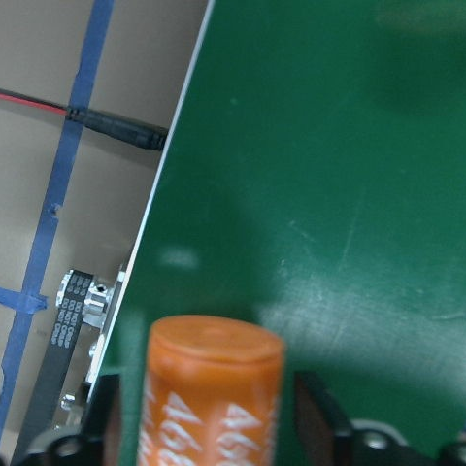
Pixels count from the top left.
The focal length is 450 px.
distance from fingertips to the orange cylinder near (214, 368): 1 inch
